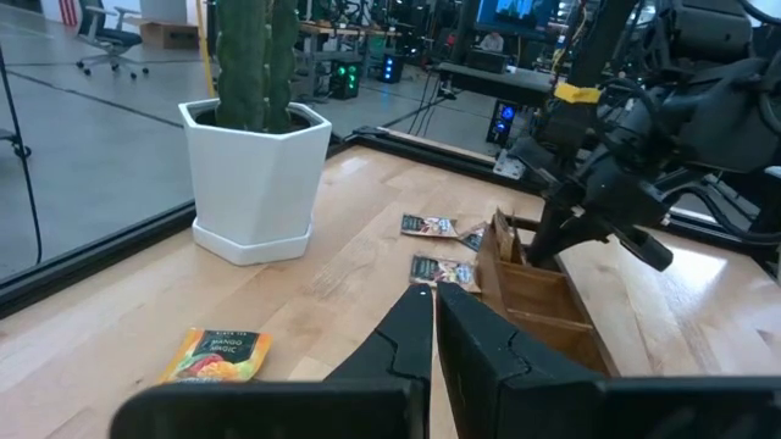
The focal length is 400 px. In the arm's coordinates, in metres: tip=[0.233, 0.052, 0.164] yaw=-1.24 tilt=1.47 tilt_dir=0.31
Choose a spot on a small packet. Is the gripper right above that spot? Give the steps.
Small packet: at (221, 355)
Where the gripper would land: below the image
Gap right in the image ≈ -0.106 m
Gap up in the image ≈ 0.123 m
Image right, in the arm's axes = (cos(yaw), sin(yaw)) = (cos(-1.24), sin(-1.24)) = (0.325, -0.946)
Image up, in the arm's axes = (-sin(yaw), cos(yaw)) = (0.946, 0.325)
Move = gap right × image right + gap up × image up = -0.106 × (0.325, -0.946) + 0.123 × (0.946, 0.325) = (0.082, 0.140) m
Goal = tip + move = (0.233, 0.052) + (0.082, 0.140) = (0.315, 0.192) m
Length of the move = √(0.082² + 0.140²) = 0.162 m
Lined up (within 0.02 m)? 0.162 ≥ 0.02, so no
